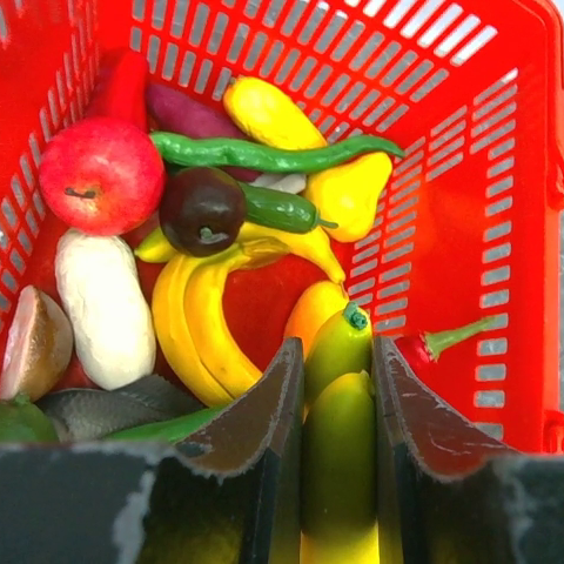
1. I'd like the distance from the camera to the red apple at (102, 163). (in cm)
The red apple at (102, 163) sits 31.5 centimetres from the camera.
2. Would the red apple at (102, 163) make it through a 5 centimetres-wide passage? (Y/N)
N
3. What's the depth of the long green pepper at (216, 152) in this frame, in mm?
The depth of the long green pepper at (216, 152) is 400 millimetres.
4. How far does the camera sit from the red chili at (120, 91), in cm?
The distance from the camera to the red chili at (120, 91) is 39.6 centimetres.
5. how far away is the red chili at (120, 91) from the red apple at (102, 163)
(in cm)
The actual distance between the red apple at (102, 163) and the red chili at (120, 91) is close to 11.4 centimetres.
